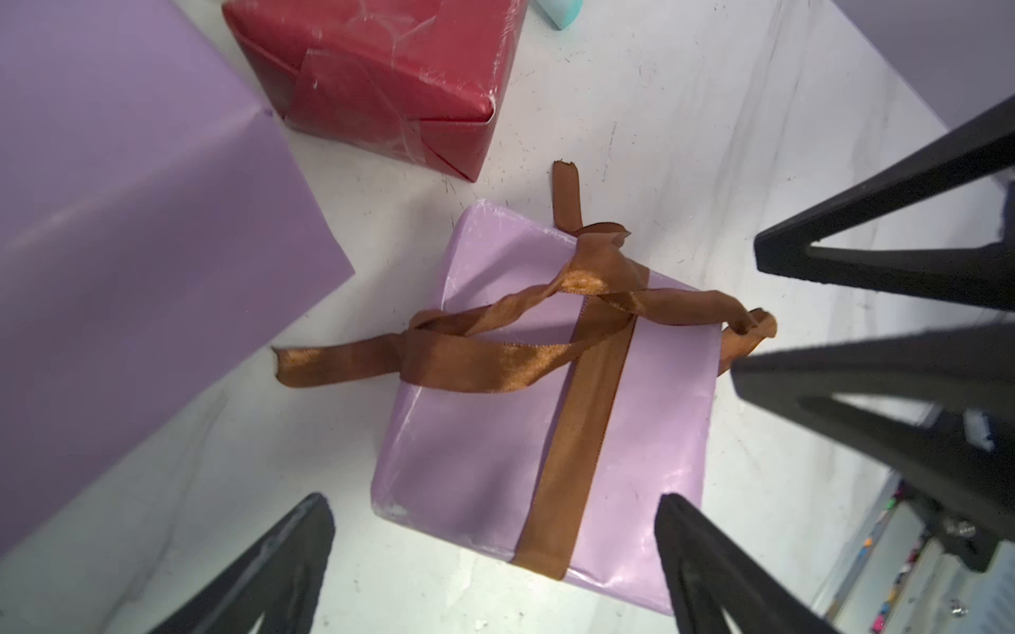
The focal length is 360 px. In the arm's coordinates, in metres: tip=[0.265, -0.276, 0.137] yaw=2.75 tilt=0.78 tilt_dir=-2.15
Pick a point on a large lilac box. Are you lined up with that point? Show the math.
Large lilac box: pixel (463, 447)
Where the gripper would land, going straight down: (480, 488)
Offset right in the picture ~ -0.007 m
Offset up in the picture ~ 0.014 m
Picture right, in the arm's axes = (cos(yaw), sin(yaw)) = (cos(2.75), sin(2.75)) = (-0.924, 0.382)
Picture up, in the arm's axes = (-sin(yaw), cos(yaw)) = (-0.382, -0.924)
Move = offset right * picture right + offset up * picture up = -0.007 * (-0.924, 0.382) + 0.014 * (-0.382, -0.924) = (0.001, -0.016) m
Target = tip + move = (0.265, -0.276) + (0.001, -0.016) = (0.266, -0.292) m
Length of the move = sqrt(0.001**2 + (-0.016)**2) = 0.016 m
Lined up (within 0.02 m)? 0.016 < 0.02, so yes
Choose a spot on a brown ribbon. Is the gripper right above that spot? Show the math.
Brown ribbon: pixel (439, 355)
Where the gripper would land, going straight down: (480, 488)
Offset right in the picture ~ -0.018 m
Offset up in the picture ~ 0.047 m
Picture right, in the arm's axes = (cos(yaw), sin(yaw)) = (cos(2.75), sin(2.75)) = (-0.924, 0.382)
Picture up, in the arm's axes = (-sin(yaw), cos(yaw)) = (-0.382, -0.924)
Move = offset right * picture right + offset up * picture up = -0.018 * (-0.924, 0.382) + 0.047 * (-0.382, -0.924) = (-0.001, -0.050) m
Target = tip + move = (0.265, -0.276) + (-0.001, -0.050) = (0.264, -0.326) m
Length of the move = sqrt((-0.001)**2 + (-0.050)**2) = 0.050 m
Lined up (within 0.02 m)? 0.050 >= 0.02, so no
